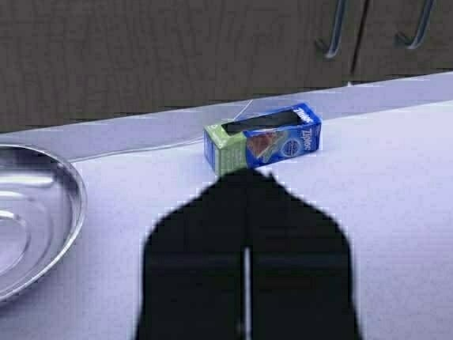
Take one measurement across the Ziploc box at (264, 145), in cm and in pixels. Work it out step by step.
Actual size ≈ 7.3 cm
Edges: (257, 115), (269, 163)
Size in the image = √((269 − 257)² + (163 − 115)²) = 49 px
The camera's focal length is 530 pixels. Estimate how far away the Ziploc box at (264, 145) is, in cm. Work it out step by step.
Depth = focal length × actual size / size in the image = 530 × 7.3 / 49 = 79.0 cm
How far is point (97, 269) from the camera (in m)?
0.655
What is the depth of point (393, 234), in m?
0.723
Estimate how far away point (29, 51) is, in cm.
64.2
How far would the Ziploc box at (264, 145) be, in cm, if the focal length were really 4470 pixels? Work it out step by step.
Depth = focal length × actual size / size in the image = 4470 × 7.3 / 49 = 665.9 cm
